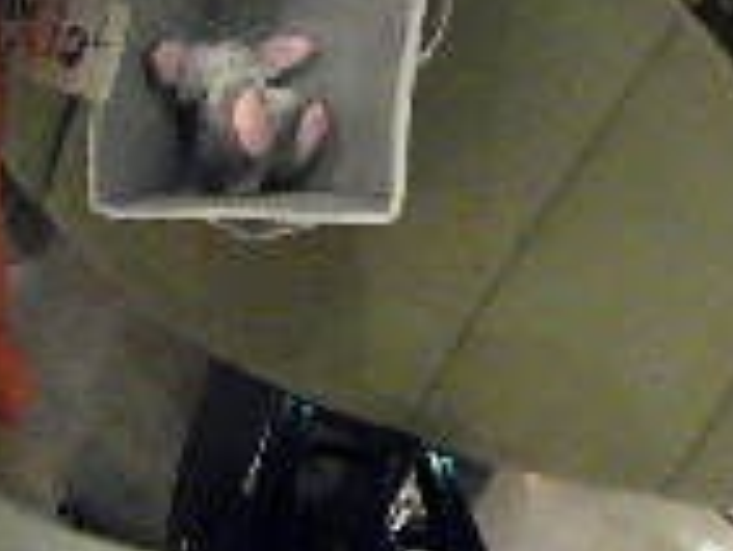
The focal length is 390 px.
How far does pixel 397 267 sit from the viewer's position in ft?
1.50

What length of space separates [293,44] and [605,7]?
1.214ft

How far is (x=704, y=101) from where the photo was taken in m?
0.38

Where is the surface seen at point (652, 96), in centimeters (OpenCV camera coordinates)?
(34.8, -24.7, 38.3)

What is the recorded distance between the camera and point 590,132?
1.327 feet

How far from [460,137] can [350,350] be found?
274 millimetres

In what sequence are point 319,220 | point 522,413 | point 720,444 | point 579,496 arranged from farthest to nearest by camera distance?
point 579,496 → point 720,444 → point 522,413 → point 319,220

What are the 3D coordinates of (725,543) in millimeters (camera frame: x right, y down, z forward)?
(1741, 1655, 1286)

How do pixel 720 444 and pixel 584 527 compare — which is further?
pixel 584 527

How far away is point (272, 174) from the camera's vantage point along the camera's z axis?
0.38 metres

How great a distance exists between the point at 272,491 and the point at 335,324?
342 mm

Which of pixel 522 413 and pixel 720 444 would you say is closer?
pixel 522 413

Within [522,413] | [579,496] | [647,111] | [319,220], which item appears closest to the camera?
[319,220]

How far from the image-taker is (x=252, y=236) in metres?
0.36

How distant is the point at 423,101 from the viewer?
0.41 meters

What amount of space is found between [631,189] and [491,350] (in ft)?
0.94

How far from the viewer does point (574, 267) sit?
1.475 ft

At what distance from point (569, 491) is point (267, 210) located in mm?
1346

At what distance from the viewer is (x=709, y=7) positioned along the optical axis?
270.9 centimetres

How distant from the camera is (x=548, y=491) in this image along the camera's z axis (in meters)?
1.11

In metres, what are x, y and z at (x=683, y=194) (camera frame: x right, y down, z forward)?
(0.431, -0.119, 0.414)

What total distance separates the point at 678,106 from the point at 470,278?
0.38m

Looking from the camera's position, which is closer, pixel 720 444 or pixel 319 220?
pixel 319 220
